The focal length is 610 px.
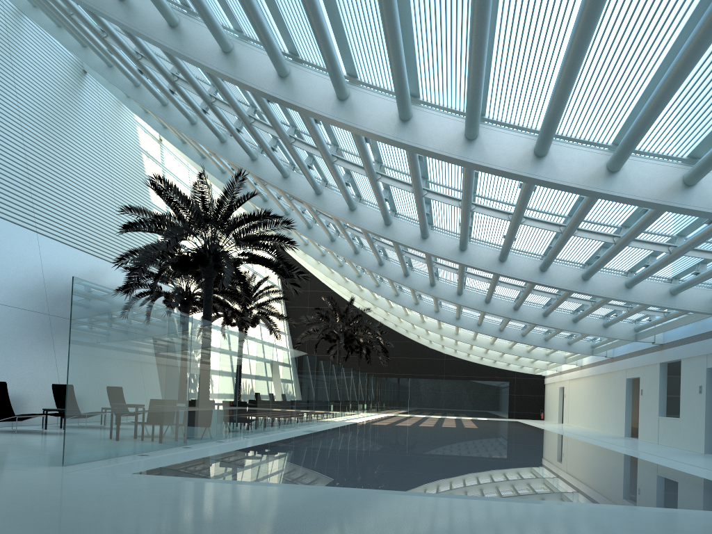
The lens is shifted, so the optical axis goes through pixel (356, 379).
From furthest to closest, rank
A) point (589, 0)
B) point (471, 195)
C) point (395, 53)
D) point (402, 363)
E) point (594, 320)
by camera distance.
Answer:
point (402, 363) → point (594, 320) → point (471, 195) → point (395, 53) → point (589, 0)

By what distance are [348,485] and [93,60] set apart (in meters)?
14.5

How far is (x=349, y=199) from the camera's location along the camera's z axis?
14.0m

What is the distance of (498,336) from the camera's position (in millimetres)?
26035

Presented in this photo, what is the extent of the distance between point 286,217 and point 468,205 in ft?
37.9

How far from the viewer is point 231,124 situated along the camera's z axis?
1344 cm

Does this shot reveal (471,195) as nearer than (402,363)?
Yes

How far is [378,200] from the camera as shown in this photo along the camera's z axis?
1286 cm

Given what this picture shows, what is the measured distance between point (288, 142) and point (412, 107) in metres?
4.25

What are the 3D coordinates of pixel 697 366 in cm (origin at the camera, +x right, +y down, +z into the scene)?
(933, -36, 1658)

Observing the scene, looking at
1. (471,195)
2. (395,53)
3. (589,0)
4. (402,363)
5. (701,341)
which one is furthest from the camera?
(402,363)

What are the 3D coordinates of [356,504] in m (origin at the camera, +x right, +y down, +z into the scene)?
(0.00, 1.30, 6.34)

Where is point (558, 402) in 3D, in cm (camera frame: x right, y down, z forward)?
(1268, 140, 3791)

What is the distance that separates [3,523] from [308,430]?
1530 cm

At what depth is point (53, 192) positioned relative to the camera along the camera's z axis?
19466 millimetres

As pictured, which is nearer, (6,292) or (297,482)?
(297,482)

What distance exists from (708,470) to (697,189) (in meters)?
6.23

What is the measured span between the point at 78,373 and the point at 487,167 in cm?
639

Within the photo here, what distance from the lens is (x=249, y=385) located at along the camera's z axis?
15.9 m

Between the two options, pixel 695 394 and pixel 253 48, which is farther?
pixel 695 394

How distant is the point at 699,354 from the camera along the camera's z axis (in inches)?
646

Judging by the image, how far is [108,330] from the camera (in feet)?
30.7

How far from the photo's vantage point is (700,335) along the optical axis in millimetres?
16391
